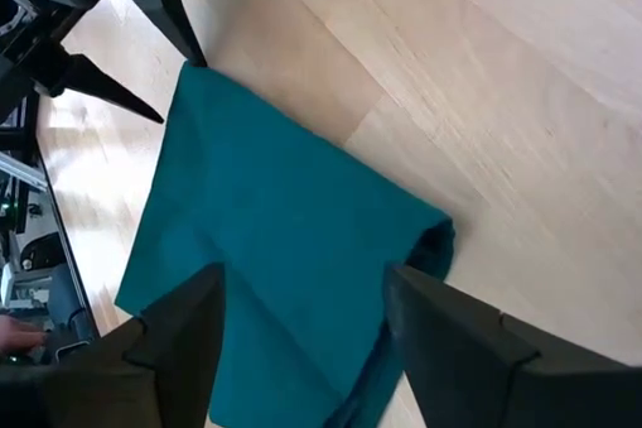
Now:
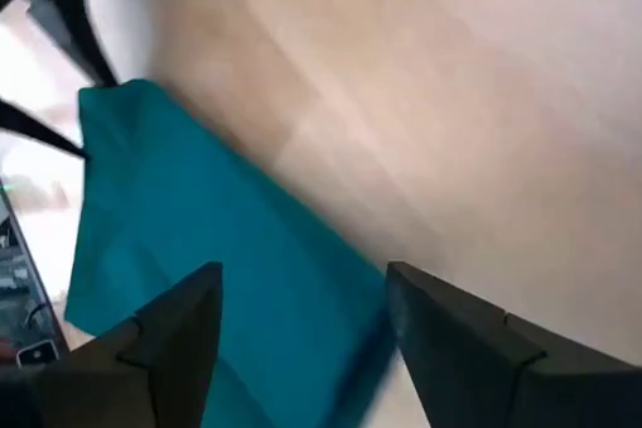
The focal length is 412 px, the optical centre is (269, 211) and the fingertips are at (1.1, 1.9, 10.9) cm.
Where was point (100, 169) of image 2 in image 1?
[173, 157]
